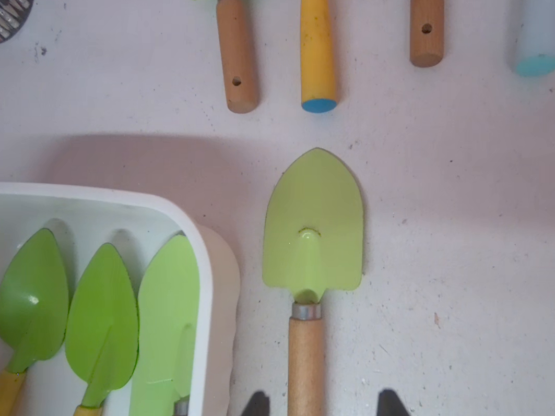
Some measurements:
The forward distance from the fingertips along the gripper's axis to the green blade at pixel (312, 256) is 13.5 cm.
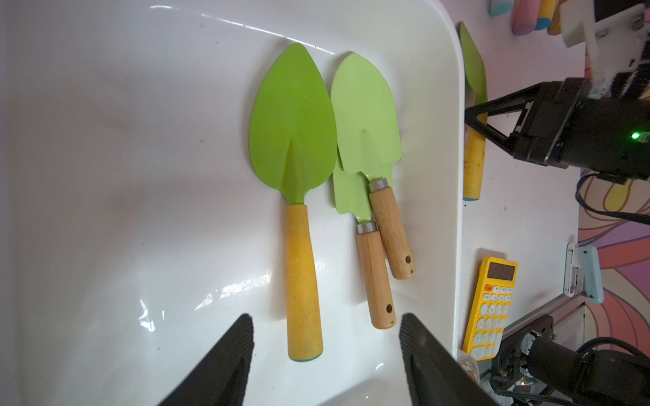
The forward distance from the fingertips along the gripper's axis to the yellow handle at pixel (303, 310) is 4.6 cm.
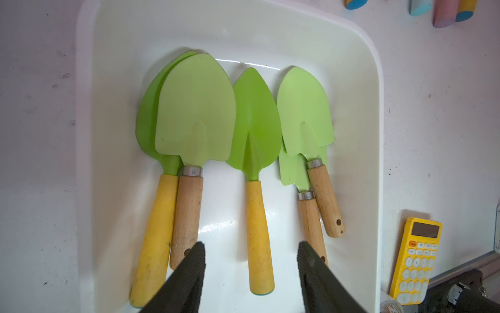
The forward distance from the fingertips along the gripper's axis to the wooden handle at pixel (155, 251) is 3.2 cm.
